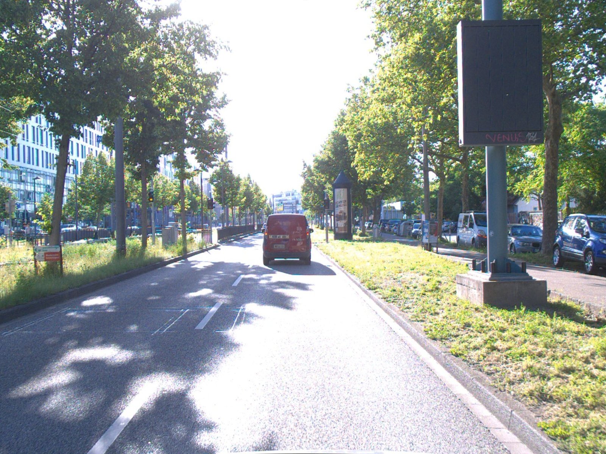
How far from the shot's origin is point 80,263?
61.8 feet

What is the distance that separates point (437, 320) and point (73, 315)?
581 cm

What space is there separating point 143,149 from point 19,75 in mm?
12932

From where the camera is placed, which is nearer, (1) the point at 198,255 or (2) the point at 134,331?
(2) the point at 134,331

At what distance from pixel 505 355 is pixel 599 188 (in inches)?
1772

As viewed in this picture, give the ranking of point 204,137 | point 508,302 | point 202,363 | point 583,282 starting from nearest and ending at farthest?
point 202,363
point 508,302
point 583,282
point 204,137

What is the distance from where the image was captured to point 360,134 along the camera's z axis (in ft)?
110

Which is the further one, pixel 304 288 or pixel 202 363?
pixel 304 288

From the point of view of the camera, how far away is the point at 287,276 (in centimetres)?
1692

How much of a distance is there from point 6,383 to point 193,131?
29.0 metres

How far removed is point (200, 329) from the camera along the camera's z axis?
868 cm

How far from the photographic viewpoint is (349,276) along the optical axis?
17179 mm

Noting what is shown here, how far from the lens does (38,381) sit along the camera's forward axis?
592 centimetres

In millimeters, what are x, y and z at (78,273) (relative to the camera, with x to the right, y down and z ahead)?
(-5649, 1110, 15415)

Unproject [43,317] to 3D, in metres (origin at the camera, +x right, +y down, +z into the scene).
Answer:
(-4.18, 1.40, 9.87)

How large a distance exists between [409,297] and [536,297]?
2.41 meters

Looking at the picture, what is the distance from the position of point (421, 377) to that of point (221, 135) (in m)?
30.1

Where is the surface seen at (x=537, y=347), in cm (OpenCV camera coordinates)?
(253, 125, 661)

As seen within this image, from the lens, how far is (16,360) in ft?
22.5

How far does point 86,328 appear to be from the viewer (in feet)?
29.2

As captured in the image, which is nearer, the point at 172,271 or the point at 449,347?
the point at 449,347

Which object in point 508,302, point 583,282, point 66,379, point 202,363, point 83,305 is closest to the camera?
point 66,379

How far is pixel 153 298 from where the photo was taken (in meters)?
12.2
